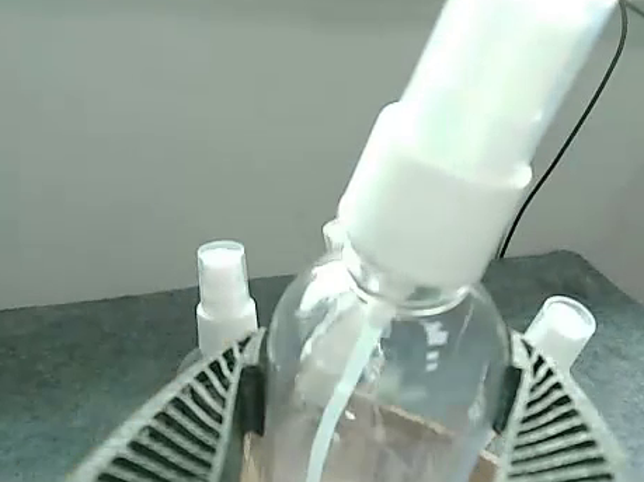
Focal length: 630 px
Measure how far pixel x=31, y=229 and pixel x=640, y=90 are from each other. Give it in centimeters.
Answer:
50.3
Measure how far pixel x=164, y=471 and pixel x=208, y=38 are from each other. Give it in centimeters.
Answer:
37.0
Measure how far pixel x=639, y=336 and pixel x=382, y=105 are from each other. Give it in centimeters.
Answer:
26.4
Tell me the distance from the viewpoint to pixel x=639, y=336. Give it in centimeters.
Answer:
47.7
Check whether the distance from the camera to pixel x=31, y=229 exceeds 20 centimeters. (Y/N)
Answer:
Y
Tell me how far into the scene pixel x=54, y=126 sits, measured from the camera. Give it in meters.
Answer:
0.408
